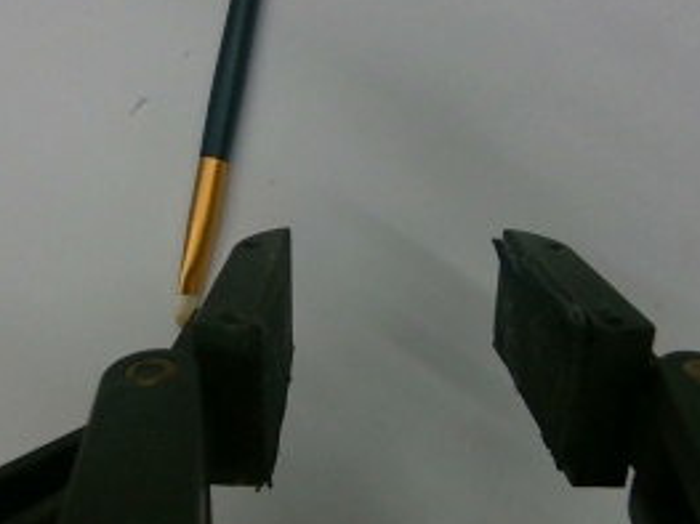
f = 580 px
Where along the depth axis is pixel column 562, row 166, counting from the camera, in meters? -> 0.148 meters
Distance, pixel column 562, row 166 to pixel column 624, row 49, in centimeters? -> 3.6 centimeters
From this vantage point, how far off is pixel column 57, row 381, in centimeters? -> 14.9 centimeters
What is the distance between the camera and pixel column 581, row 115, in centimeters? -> 14.9 centimeters
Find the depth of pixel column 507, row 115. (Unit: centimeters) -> 14.9 centimeters
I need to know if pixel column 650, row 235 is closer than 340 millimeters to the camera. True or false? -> true
